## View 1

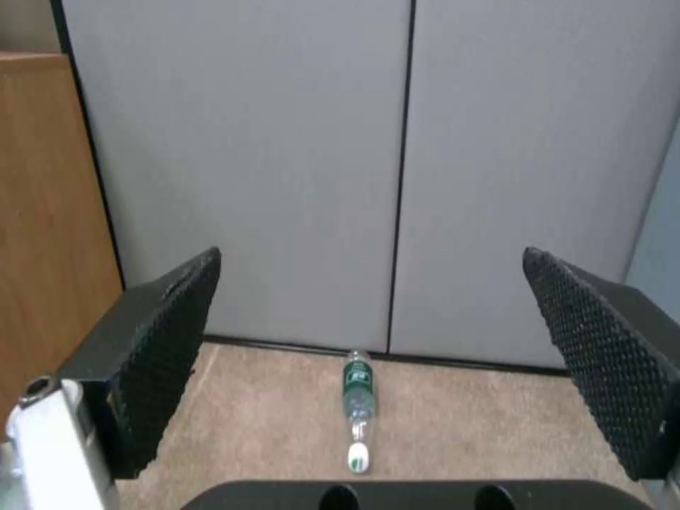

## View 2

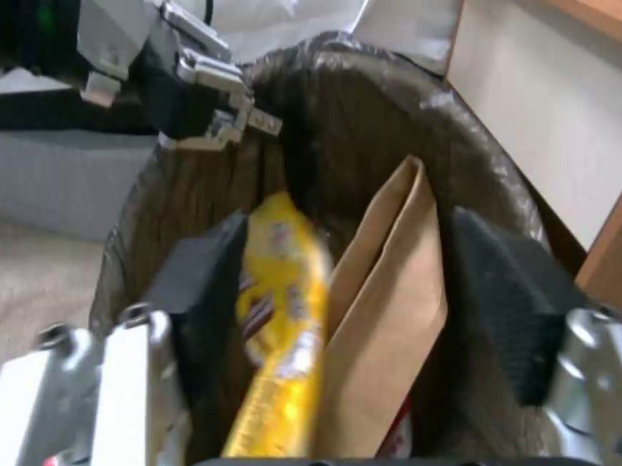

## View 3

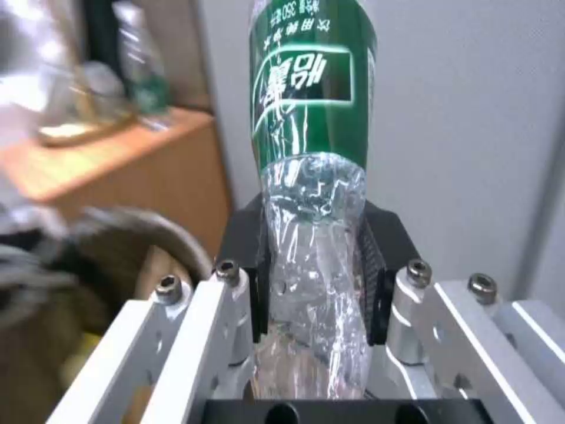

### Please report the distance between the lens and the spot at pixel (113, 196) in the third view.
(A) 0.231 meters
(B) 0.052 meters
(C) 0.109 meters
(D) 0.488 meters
D

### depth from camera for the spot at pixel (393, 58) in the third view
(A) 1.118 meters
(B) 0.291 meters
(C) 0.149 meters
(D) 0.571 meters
B

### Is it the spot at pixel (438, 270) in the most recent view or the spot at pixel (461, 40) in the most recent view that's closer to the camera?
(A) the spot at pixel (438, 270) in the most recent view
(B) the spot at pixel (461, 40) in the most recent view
B

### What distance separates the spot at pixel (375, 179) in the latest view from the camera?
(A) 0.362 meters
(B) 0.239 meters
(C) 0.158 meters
A

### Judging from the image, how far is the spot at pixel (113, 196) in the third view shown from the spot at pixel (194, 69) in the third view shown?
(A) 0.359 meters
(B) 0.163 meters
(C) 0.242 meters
C

